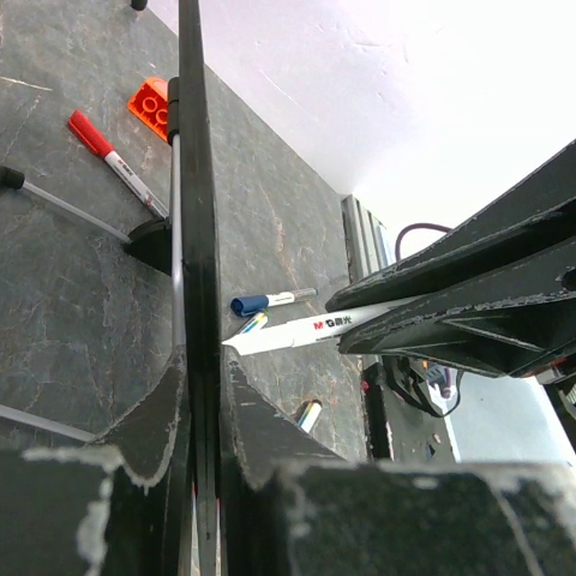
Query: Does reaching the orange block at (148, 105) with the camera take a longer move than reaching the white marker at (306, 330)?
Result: yes
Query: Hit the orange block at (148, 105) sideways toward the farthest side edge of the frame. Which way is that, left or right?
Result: right
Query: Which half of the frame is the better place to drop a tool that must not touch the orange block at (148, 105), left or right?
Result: right
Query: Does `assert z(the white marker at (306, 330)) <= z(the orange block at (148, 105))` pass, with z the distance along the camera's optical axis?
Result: yes
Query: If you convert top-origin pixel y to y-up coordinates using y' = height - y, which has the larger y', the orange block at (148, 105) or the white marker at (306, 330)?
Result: the orange block
